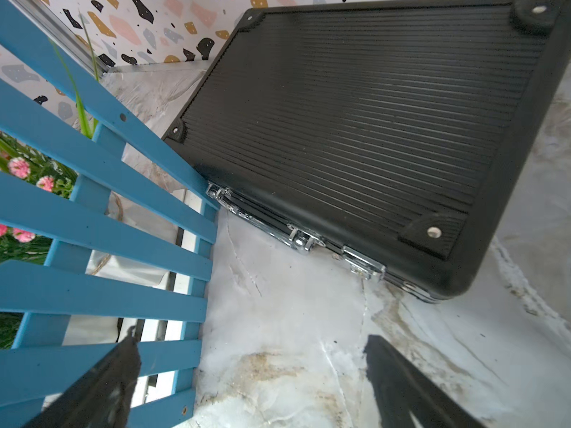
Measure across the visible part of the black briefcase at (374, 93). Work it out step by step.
True size ≈ 29.7 cm
Opposite edges: (233, 29), (525, 162)
Size in the image = √((525 - 233)² + (162 - 29)²) = 321 px
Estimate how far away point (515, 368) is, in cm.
14.5
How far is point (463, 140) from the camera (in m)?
0.145
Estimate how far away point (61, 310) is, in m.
0.130
